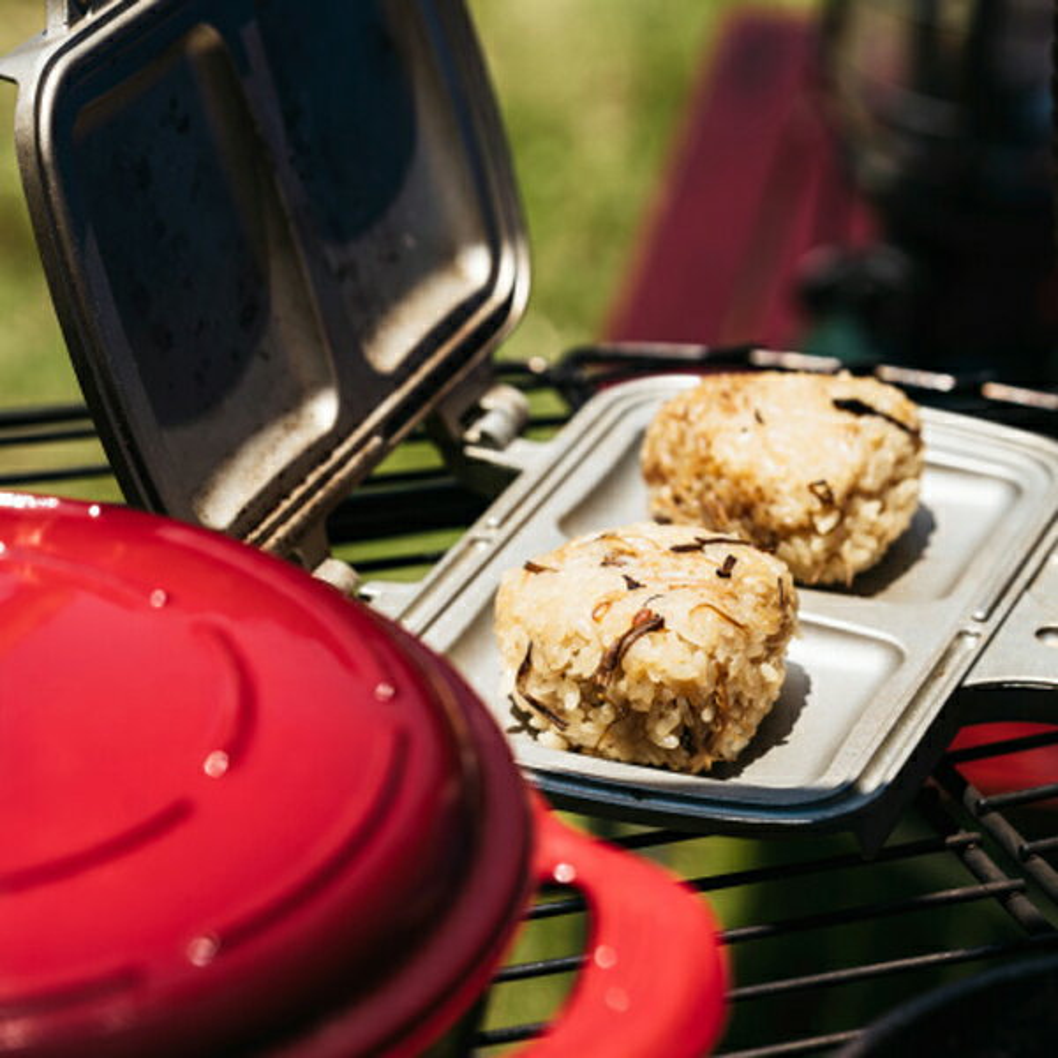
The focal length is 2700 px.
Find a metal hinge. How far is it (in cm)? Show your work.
Pixel: (485, 434)
Opposite edges: (461, 388), (508, 484)
Size in pixels = √((508 - 461)² + (484 - 388)²) = 107 px
Actual size ≈ 2.9 cm
Distance from the camera = focal length × actual size / size in pixels = 2700 × 2.9 / 107 = 73.2 cm
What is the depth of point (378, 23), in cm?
71.1
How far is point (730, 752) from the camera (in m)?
0.605
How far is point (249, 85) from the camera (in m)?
0.657
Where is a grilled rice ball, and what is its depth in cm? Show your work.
Pixel: (648, 642)
Opposite edges: (499, 649), (789, 639)
Size in pixels = √((789 - 499)² + (649 - 639)²) = 290 px
Actual size ≈ 6.5 cm
Distance from the camera = focal length × actual size / size in pixels = 2700 × 6.5 / 290 = 60.5 cm
